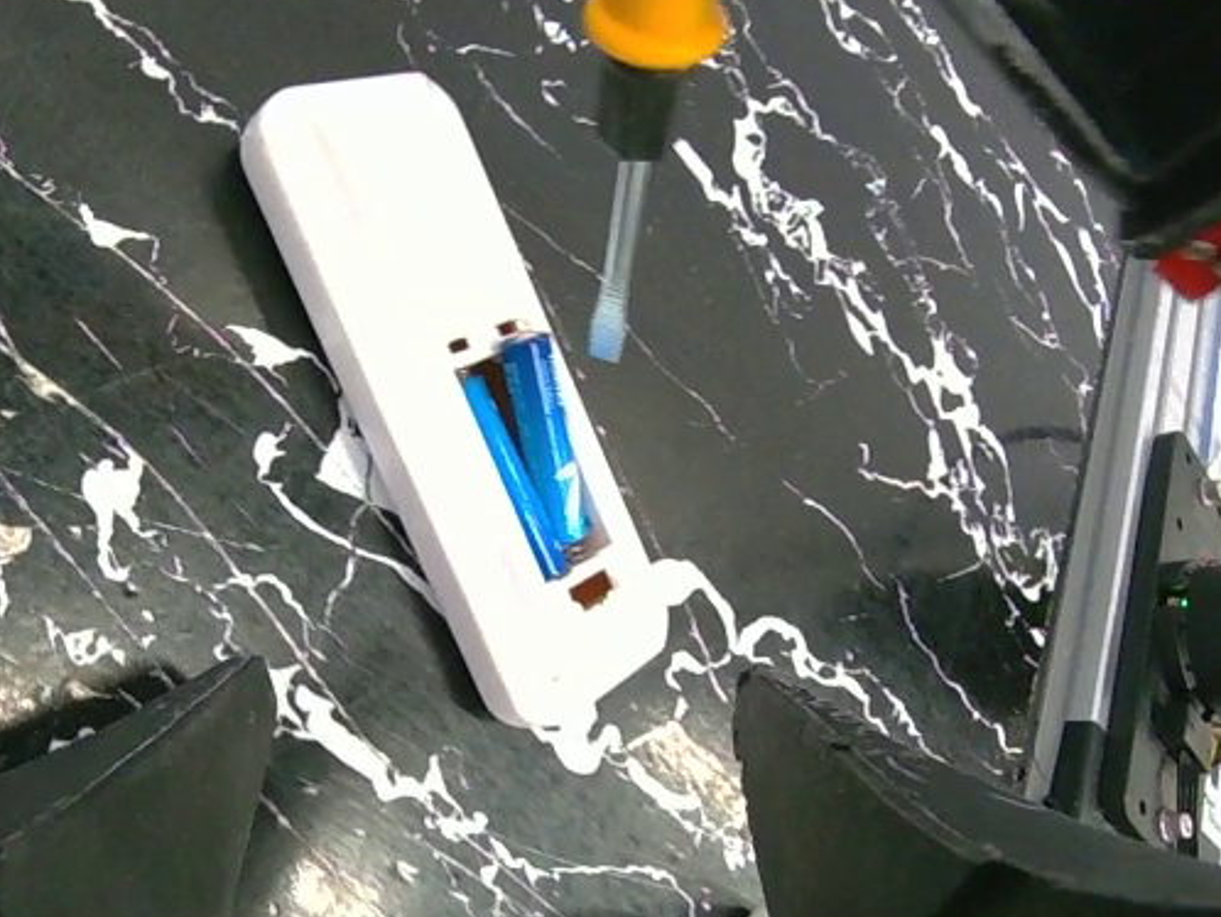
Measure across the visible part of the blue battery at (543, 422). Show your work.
True size ≈ 4.3 cm
Edge pixels: (523, 334), (571, 545)
Size in the image = √((571 - 523)² + (545 - 334)²) = 216 px
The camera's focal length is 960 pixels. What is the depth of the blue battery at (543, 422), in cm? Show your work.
Depth = focal length × true size / size in the image = 960 × 4.3 / 216 = 19.1 cm
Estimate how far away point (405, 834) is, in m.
0.19
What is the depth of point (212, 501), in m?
0.17
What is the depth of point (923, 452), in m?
0.32
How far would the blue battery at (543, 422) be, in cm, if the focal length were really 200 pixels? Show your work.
Depth = focal length × true size / size in the image = 200 × 4.3 / 216 = 4.0 cm
